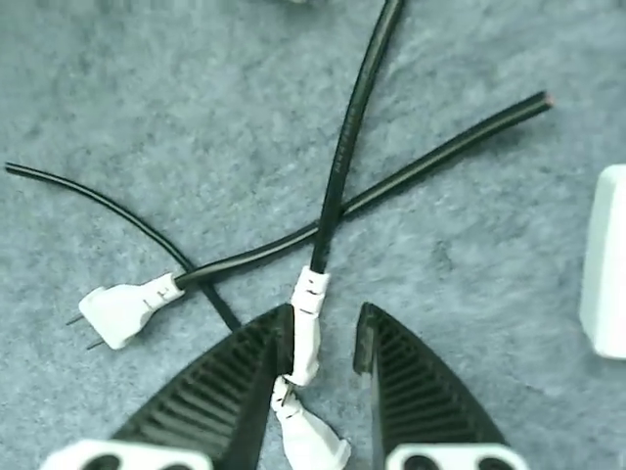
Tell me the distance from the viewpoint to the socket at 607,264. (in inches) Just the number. 4.2
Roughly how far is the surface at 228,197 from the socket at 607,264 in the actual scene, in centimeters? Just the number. 11.2
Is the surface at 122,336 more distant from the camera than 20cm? No
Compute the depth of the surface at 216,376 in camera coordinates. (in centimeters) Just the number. 9.6
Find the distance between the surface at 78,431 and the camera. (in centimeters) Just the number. 21.1
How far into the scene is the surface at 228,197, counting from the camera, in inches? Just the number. 5.9
